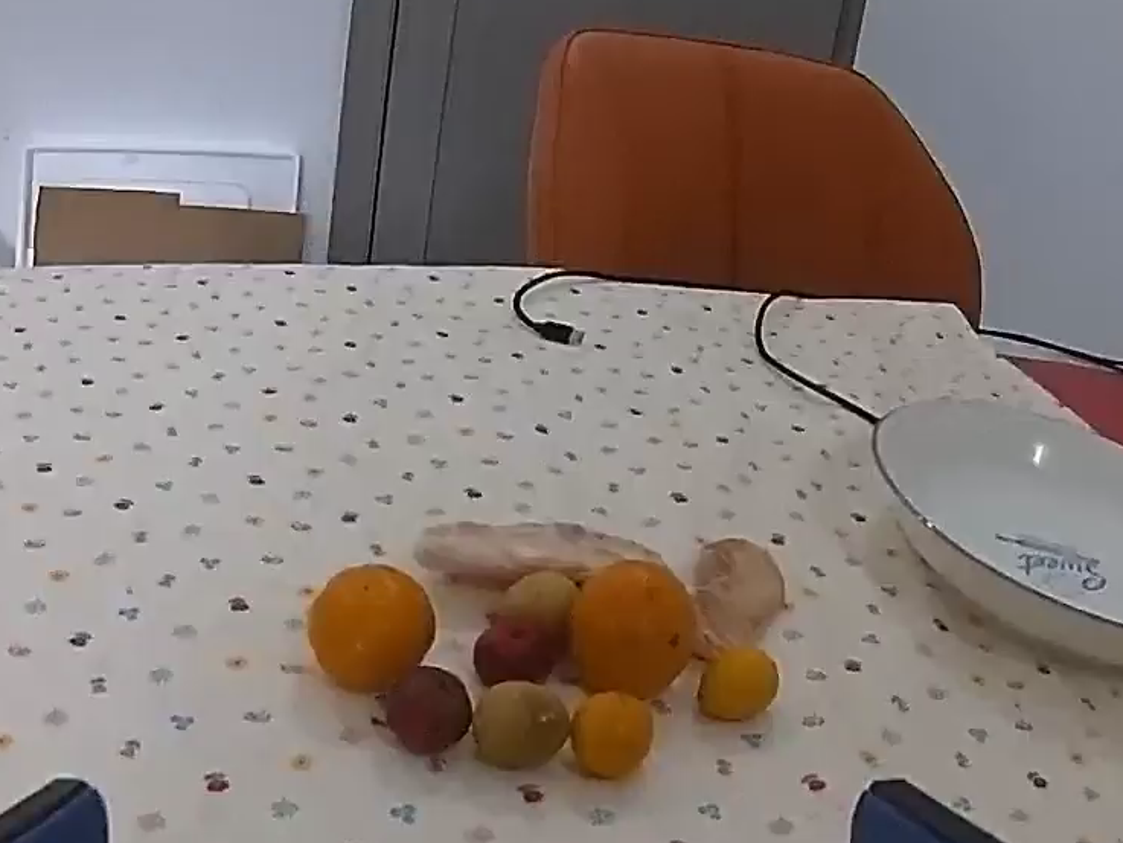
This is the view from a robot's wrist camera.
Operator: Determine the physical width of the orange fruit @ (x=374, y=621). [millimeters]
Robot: Roughly 40 mm.
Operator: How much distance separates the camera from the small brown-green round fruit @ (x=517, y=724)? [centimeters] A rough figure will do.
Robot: Roughly 32 cm from the viewpoint.
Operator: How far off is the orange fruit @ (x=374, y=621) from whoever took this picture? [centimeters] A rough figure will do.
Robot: The orange fruit @ (x=374, y=621) sits about 34 cm away.
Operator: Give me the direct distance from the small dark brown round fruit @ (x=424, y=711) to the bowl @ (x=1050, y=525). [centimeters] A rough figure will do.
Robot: It's about 35 cm.
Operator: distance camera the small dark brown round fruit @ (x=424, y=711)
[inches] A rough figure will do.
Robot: 13 in or so.
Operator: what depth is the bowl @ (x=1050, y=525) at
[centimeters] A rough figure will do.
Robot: About 51 cm.
